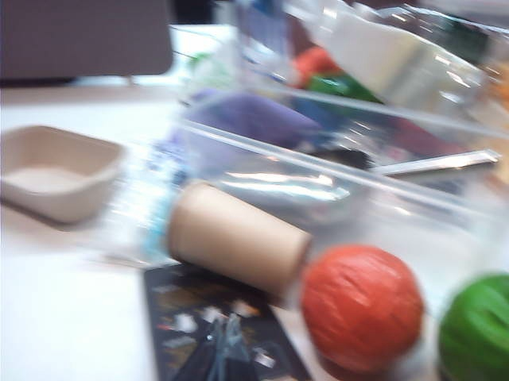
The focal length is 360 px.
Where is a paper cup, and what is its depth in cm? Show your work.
Pixel: (235, 239)
Edges: (224, 275), (255, 207)
Span in the image = sqrt((255 - 224)**2 + (275 - 207)**2) = 75 px
Physical span ~ 5.7 cm
Distance from the camera = focal length * physical span / span in the image = 360 * 5.7 / 75 = 27.4 cm
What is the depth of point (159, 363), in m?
0.223
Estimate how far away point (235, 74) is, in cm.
54.0
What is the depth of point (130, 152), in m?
0.388
